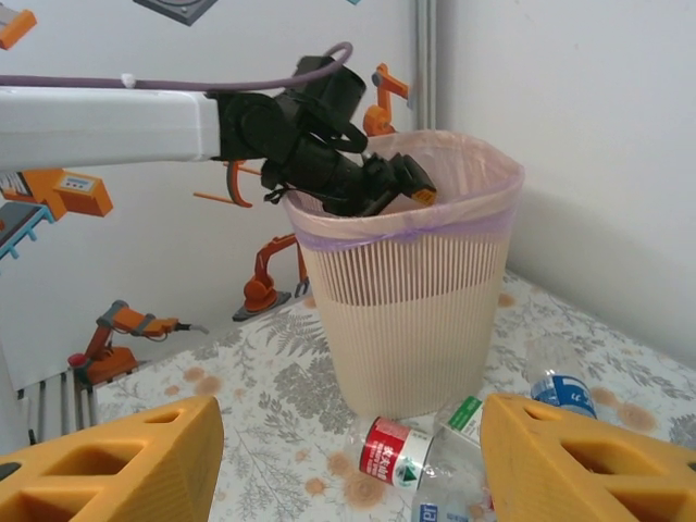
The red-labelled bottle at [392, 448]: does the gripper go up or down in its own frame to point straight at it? down
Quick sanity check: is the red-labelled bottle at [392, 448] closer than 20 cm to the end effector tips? nope
